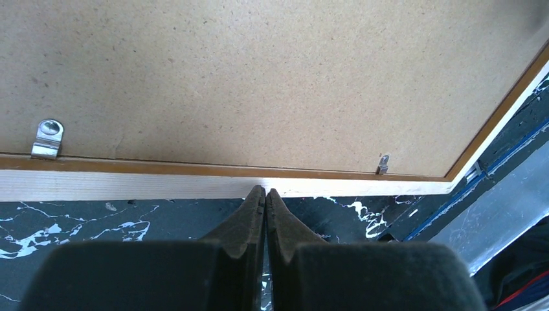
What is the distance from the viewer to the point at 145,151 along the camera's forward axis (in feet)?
0.414

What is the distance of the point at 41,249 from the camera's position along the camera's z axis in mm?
141

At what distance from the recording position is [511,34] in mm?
186

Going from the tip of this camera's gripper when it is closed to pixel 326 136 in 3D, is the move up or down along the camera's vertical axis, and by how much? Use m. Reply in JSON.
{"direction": "up", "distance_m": 0.031}

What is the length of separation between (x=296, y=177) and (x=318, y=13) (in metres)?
0.089

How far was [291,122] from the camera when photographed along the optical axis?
151mm

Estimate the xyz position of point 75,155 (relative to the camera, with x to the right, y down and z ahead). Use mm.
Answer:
(-80, -1, 115)

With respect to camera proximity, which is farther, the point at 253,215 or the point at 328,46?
the point at 328,46

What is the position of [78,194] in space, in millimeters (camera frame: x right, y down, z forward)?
(-81, 15, 117)

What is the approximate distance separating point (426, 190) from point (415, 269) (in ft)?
0.826

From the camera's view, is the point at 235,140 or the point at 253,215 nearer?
the point at 253,215

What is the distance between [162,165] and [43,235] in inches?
2.82

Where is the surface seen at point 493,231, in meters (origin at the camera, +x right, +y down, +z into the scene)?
(0.432, 0.141, 0.532)

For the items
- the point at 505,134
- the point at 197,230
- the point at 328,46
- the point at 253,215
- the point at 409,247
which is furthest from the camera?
the point at 505,134

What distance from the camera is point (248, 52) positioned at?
119mm

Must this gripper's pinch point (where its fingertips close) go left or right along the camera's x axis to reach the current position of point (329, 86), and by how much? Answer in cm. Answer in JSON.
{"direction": "right", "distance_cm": 3.4}

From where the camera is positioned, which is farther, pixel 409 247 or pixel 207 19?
pixel 207 19

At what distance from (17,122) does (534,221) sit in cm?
89.6

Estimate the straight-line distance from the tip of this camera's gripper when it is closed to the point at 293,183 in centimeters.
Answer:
2.6

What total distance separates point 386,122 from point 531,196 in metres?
0.517

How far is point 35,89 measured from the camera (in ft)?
0.316

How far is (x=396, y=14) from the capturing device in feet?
0.456

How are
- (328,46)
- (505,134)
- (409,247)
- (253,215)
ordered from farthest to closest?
1. (505,134)
2. (328,46)
3. (253,215)
4. (409,247)

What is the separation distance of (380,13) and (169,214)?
156mm

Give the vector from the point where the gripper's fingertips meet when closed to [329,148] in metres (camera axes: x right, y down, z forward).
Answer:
(0.040, -0.024, 0.025)

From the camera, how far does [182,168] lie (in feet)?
0.448

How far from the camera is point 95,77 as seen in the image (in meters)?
0.101
